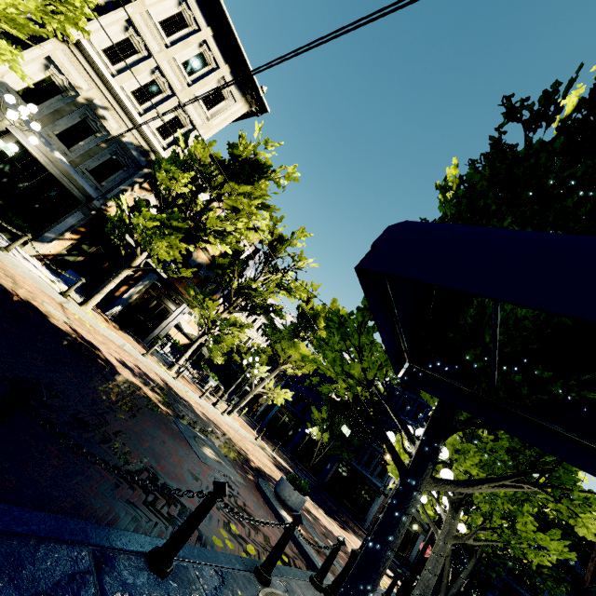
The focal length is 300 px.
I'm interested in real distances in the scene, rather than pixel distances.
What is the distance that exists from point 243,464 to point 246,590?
7467mm

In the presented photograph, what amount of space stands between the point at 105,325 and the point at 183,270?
3673mm

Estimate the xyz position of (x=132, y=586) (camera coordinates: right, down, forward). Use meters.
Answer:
(-1.28, 2.24, 2.32)

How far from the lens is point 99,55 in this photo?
491 inches

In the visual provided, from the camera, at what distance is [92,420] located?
4539 mm

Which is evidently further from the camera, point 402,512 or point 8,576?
point 402,512

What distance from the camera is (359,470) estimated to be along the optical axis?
97.0ft

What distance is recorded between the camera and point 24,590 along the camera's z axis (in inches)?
67.7

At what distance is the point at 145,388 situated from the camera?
8.87 m

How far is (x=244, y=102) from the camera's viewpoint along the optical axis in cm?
1691

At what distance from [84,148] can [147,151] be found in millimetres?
2538

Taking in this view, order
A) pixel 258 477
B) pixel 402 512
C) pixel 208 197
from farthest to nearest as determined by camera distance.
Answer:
pixel 208 197, pixel 258 477, pixel 402 512

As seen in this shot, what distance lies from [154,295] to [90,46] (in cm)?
1124

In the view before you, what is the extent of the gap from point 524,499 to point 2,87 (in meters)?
20.9

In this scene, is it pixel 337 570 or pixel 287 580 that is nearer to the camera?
pixel 287 580

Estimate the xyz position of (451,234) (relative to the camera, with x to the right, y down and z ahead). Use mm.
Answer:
(1219, -508, 2371)

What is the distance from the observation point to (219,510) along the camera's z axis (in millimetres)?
5309

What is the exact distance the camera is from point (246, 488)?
7977 millimetres

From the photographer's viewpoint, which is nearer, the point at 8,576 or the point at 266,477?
the point at 8,576

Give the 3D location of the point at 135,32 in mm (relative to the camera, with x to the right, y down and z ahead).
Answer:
(-7119, -11647, 13055)

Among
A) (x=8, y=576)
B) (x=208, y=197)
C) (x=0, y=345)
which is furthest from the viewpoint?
(x=208, y=197)

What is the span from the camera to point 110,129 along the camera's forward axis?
13234 mm

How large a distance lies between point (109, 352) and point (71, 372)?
13.7 ft
